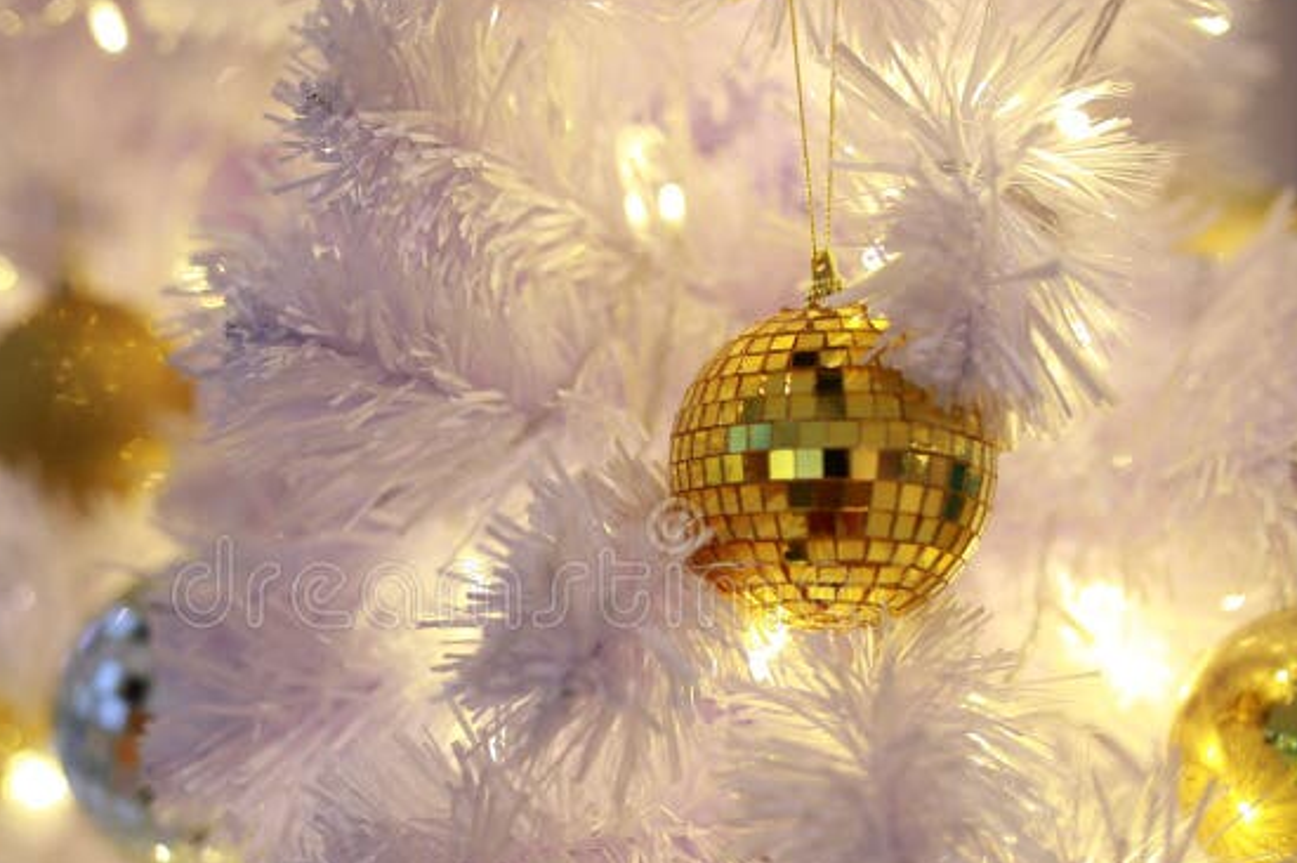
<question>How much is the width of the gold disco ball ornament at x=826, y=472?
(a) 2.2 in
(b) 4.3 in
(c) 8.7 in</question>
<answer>(a) 2.2 in</answer>
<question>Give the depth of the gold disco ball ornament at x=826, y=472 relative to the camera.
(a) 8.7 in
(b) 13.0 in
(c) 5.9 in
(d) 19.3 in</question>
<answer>(b) 13.0 in</answer>
